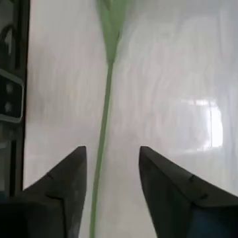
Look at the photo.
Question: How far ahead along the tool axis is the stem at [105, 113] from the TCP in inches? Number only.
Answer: 4.1

